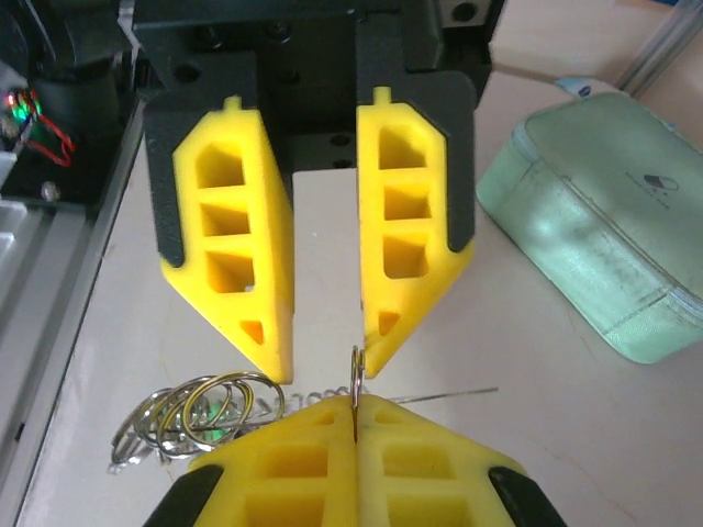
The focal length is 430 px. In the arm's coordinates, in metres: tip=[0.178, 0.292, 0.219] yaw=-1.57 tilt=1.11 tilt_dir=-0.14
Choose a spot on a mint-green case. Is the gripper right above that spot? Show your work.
Mint-green case: at (599, 242)
Where the gripper would land: (260, 515)
Error right in the image ≈ 0.256 m
Error up in the image ≈ 0.207 m
Image right, in the arm's axes = (cos(yaw), sin(yaw)) = (cos(-1.57), sin(-1.57)) = (0.001, -1.000)
Image up, in the arm's axes = (-sin(yaw), cos(yaw)) = (1.000, 0.001)
Move = error right × image right + error up × image up = 0.256 × (0.001, -1.000) + 0.207 × (1.000, 0.001) = (0.207, -0.256) m
New position = tip + move = (0.178, 0.292) + (0.207, -0.256) = (0.385, 0.036) m
Length of the move = √(0.207² + (-0.256)²) = 0.329 m
Lined up (within 0.02 m)? 0.329 ≥ 0.02, so no
